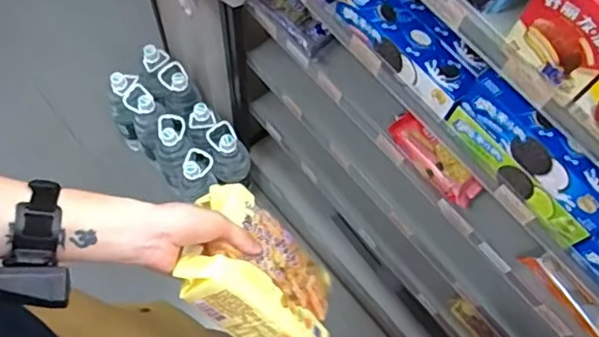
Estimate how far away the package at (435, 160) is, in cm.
81.6
